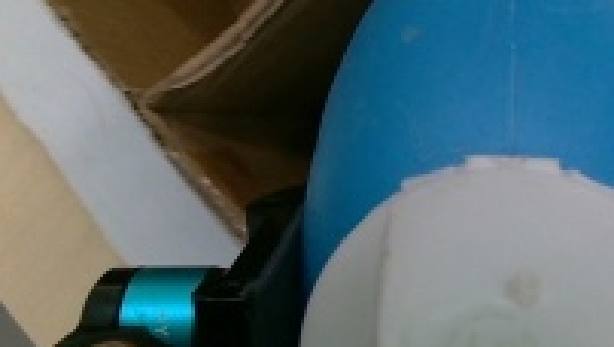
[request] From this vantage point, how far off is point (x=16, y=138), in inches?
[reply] 14.8
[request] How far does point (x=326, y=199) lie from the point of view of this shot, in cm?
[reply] 8.9
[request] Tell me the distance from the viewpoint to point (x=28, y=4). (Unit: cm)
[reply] 36.0
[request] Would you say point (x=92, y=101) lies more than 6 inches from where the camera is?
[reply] Yes.
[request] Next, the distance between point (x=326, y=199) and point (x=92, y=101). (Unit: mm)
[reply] 286
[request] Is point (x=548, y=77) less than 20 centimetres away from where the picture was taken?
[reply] Yes.
